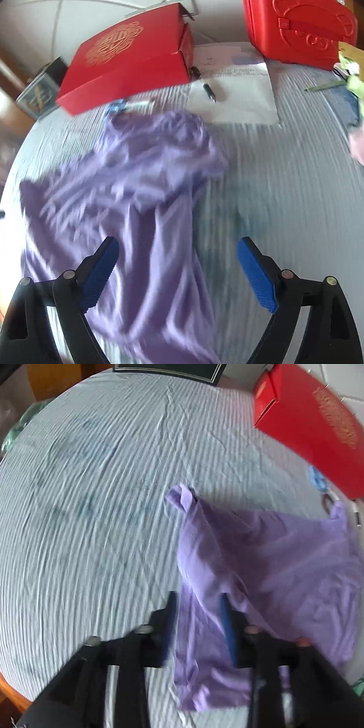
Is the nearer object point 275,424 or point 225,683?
point 225,683

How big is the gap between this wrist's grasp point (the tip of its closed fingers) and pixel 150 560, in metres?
0.087

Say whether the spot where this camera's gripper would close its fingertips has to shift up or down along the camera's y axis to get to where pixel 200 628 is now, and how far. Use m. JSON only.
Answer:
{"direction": "down", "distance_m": 0.059}

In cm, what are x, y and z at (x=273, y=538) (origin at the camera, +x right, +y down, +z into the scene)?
(13.4, -1.3, 22.8)

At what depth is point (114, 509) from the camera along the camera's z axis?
0.201 meters

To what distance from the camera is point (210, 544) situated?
19.2cm

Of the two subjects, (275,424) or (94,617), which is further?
(275,424)

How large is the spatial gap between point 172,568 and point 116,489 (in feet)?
0.407

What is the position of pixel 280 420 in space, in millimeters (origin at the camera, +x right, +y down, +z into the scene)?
(175, -238, 219)

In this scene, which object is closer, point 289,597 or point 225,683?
point 225,683

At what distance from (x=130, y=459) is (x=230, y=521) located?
0.163 m

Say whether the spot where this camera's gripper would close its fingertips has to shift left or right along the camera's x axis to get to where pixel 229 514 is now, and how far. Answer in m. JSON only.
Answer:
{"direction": "right", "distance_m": 0.053}

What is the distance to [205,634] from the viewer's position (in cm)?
19.1

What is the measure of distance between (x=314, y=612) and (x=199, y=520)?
0.257m

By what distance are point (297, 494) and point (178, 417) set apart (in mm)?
253

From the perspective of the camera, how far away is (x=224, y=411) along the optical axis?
26.3cm

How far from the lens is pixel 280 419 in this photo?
0.708 ft

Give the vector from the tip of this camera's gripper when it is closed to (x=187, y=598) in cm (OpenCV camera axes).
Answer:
(-0.4, 2.1, 6.9)

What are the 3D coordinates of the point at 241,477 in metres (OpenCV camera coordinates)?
(0.088, -0.105, 0.238)

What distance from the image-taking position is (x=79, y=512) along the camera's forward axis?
0.633 feet

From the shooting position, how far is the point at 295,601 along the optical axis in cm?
21.8

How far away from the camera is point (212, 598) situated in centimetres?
18.2

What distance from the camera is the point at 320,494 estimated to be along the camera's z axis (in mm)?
274

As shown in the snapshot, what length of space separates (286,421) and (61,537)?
410 mm

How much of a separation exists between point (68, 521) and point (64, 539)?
2.4 cm
